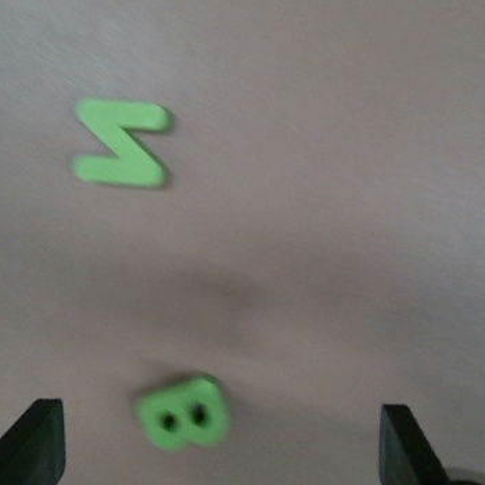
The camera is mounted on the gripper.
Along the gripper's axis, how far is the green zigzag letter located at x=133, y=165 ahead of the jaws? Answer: The green zigzag letter located at x=133, y=165 is 3.8 cm ahead.
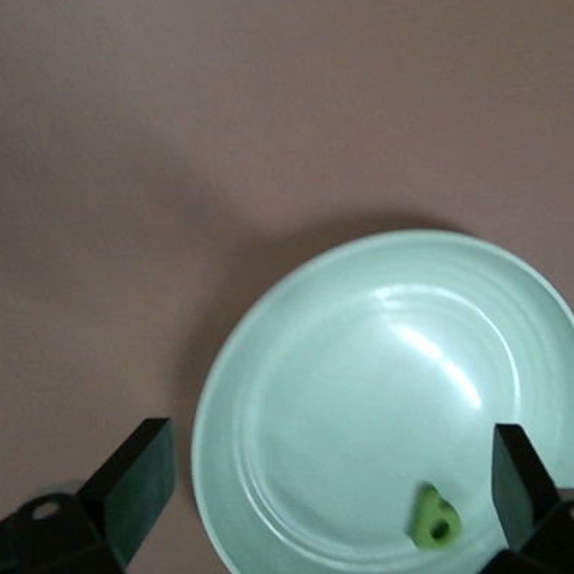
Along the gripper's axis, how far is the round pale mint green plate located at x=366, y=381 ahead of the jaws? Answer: The round pale mint green plate located at x=366, y=381 is 10.2 cm ahead.
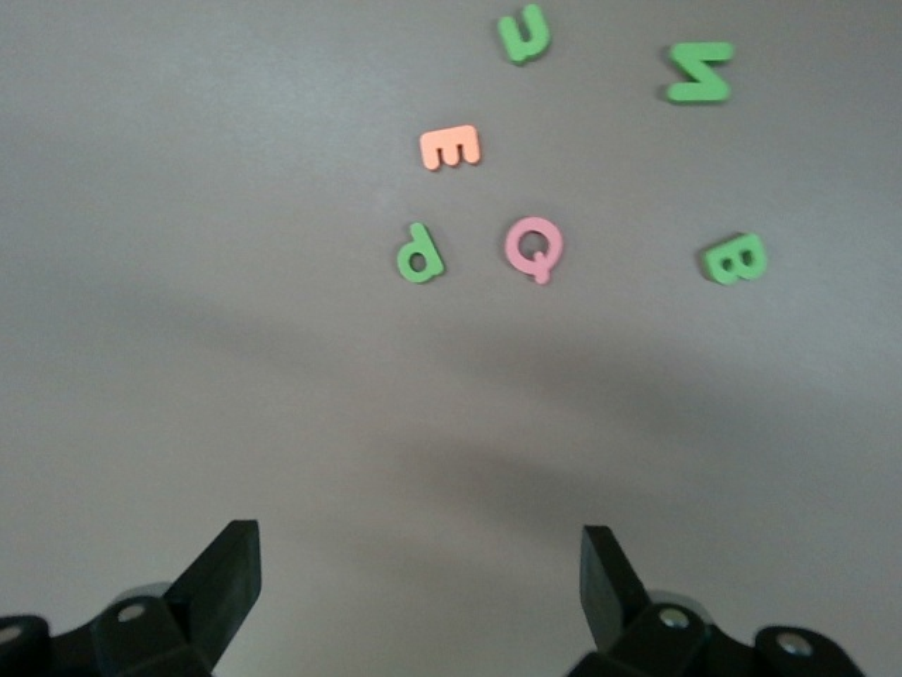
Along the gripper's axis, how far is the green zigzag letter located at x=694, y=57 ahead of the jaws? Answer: The green zigzag letter located at x=694, y=57 is 15.0 cm ahead.
